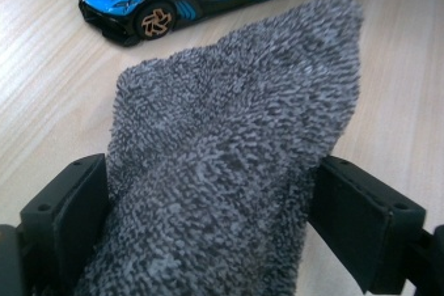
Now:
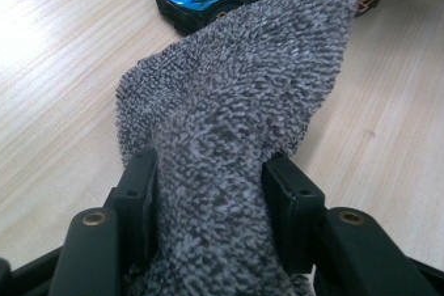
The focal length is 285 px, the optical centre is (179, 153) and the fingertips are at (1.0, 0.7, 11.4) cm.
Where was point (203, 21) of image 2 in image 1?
[131, 27]
